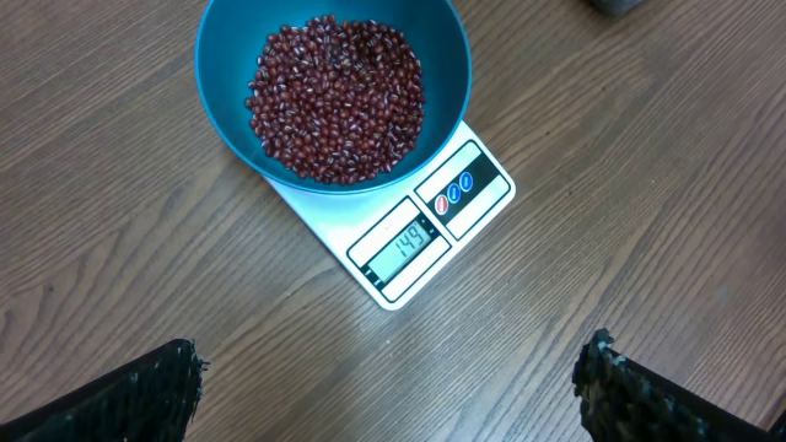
Q: Please state the horizontal and vertical adjustment that aligns the gripper's axis with the blue bowl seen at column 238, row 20.
A: 103 millimetres left / 77 millimetres up.
Q: How far must you still advance to be level with the blue bowl?
A: Roughly 222 millimetres.
Q: my fingertips and the white scale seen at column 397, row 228, less than 500 millimetres apart? True or false?
A: True.
